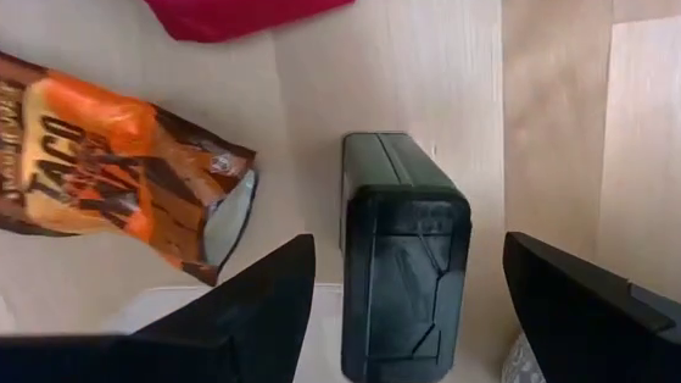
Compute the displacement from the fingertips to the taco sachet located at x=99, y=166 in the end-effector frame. Left by 115 mm / up by 9 mm / forward by 46 mm
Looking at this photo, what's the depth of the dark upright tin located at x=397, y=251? Around 97 mm
